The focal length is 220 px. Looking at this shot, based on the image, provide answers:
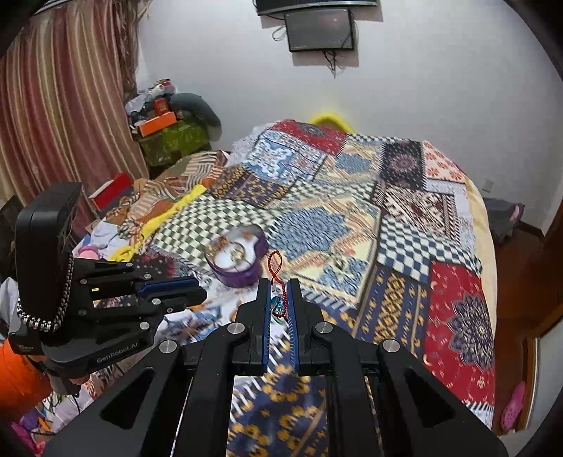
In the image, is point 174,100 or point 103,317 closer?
point 103,317

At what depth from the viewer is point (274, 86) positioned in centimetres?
123.7

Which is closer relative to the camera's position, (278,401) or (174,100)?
(278,401)

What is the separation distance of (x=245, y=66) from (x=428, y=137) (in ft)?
4.32

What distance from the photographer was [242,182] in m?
0.56

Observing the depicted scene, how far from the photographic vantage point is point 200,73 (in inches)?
52.64

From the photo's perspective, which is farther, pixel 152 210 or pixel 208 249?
pixel 152 210

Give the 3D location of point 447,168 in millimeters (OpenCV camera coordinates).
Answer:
(510, -187, 470)

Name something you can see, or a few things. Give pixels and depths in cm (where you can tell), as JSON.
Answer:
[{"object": "curtain", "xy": [63, 105]}, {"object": "purple box", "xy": [237, 258], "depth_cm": 31.4}, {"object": "teal charm", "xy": [278, 305]}]

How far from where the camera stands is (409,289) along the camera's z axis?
236 millimetres

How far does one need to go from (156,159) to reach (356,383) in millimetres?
1898

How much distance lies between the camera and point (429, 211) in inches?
16.74

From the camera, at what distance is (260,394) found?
15.2 cm

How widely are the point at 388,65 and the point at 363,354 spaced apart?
1411mm

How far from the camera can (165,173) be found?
1134 millimetres

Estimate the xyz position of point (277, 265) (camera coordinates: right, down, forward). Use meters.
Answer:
(0.005, 0.049, 0.316)

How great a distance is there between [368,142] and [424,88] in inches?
29.39

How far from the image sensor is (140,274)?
0.17m
